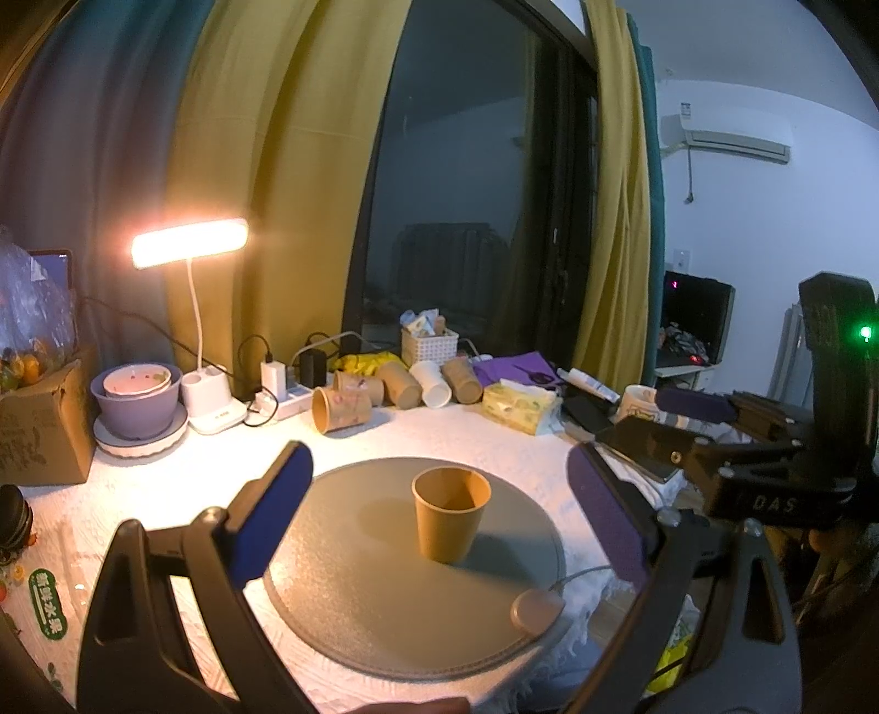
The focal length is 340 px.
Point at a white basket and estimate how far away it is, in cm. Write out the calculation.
Position in the image: (440, 348)
Edges: (401, 347), (457, 347)
Size in pixels = 457 - 401 = 56 px
Real size ≈ 11.7 cm
Distance = focal length × real size / size in pixels = 340 × 11.7 / 56 = 71.0 cm
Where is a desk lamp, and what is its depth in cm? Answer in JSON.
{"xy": [212, 407], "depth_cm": 46.1}
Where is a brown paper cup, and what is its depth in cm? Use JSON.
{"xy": [453, 497], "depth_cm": 31.6}
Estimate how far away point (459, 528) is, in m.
0.262
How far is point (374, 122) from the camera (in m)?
0.497
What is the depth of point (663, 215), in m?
1.033
